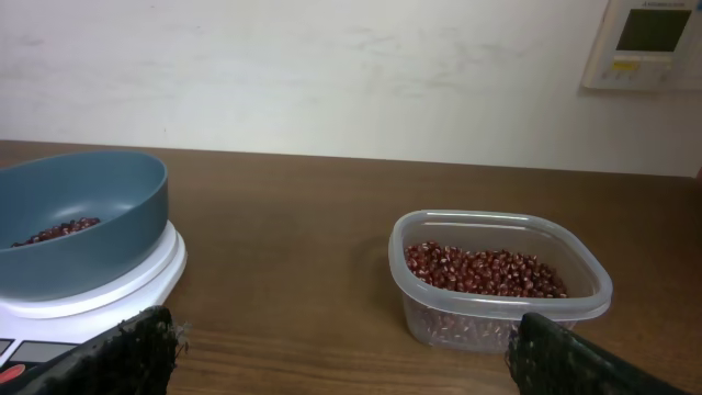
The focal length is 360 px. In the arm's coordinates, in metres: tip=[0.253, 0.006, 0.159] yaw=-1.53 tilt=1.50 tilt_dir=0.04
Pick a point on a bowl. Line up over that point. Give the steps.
Bowl: at (108, 184)
Spot straight below the gripper: below the picture
Gap right in the picture ≈ -0.250 m
Gap up in the picture ≈ 0.259 m
Picture right, in the arm's axes = (cos(yaw), sin(yaw)) = (cos(-1.53), sin(-1.53)) = (0.041, -0.999)
Picture up, in the arm's axes = (-sin(yaw), cos(yaw)) = (0.999, 0.041)
Move = gap right * picture right + gap up * picture up = -0.250 * (0.041, -0.999) + 0.259 * (0.999, 0.041) = (0.248, 0.260) m
Target = tip + move = (0.253, 0.006) + (0.248, 0.260) = (0.501, 0.266) m
Length of the move = sqrt(0.248^2 + 0.260^2) = 0.359 m
Lined up to begin with (within 0.02 m)? 0.359 >= 0.02, so no
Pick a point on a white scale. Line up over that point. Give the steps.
White scale: at (47, 325)
Spot straight below the gripper: below the picture
Gap right in the picture ≈ -0.228 m
Gap up in the picture ≈ 0.120 m
Picture right, in the arm's axes = (cos(yaw), sin(yaw)) = (cos(-1.53), sin(-1.53)) = (0.041, -0.999)
Picture up, in the arm's axes = (-sin(yaw), cos(yaw)) = (0.999, 0.041)
Move = gap right * picture right + gap up * picture up = -0.228 * (0.041, -0.999) + 0.120 * (0.999, 0.041) = (0.111, 0.233) m
Target = tip + move = (0.253, 0.006) + (0.111, 0.233) = (0.364, 0.239) m
Length of the move = sqrt(0.111^2 + 0.233^2) = 0.258 m
Lined up to begin with (within 0.02 m)? 0.258 >= 0.02, so no
